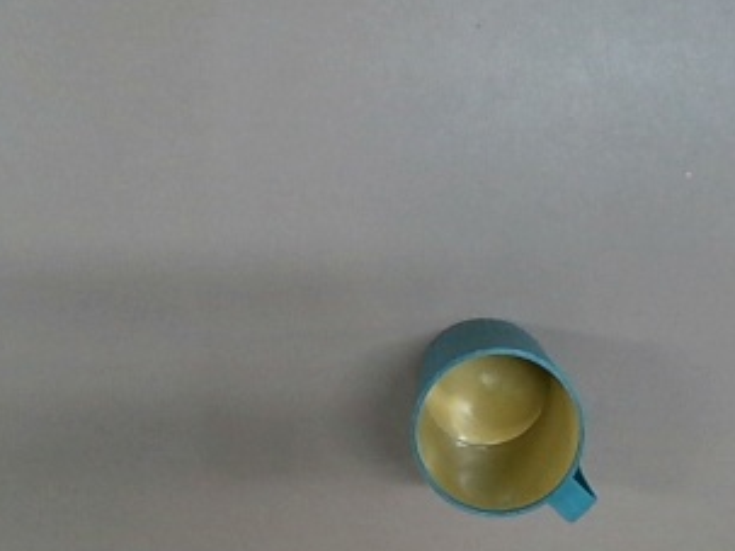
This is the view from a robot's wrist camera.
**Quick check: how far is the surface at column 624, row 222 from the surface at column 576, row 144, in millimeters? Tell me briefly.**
Roughly 50 mm in a straight line.

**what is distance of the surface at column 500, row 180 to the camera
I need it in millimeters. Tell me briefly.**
About 510 mm from the camera.

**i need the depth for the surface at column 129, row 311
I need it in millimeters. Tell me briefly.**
Roughly 536 mm.

